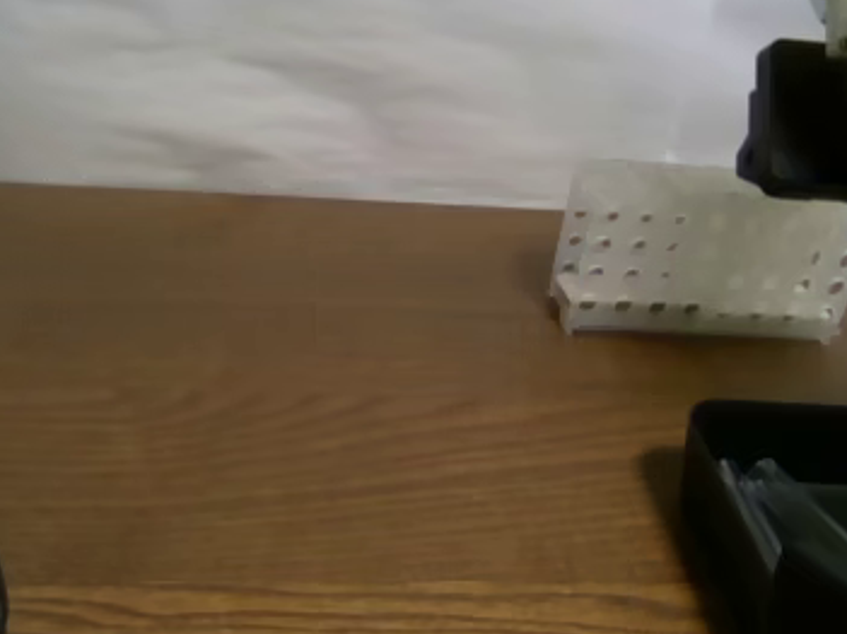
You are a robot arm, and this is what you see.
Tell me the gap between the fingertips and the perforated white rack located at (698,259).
16.7 inches
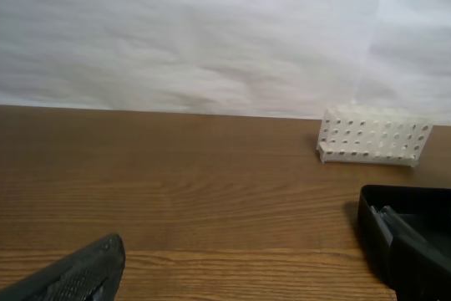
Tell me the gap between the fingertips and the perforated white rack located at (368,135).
16.8 inches
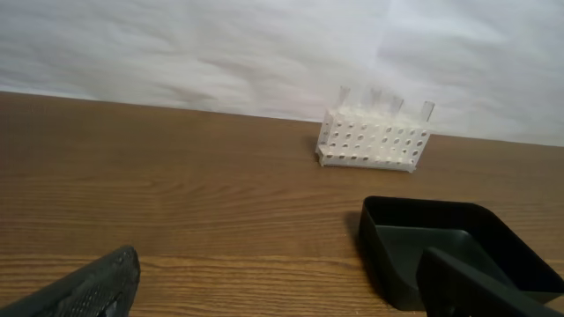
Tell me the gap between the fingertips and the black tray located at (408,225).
13.6 inches
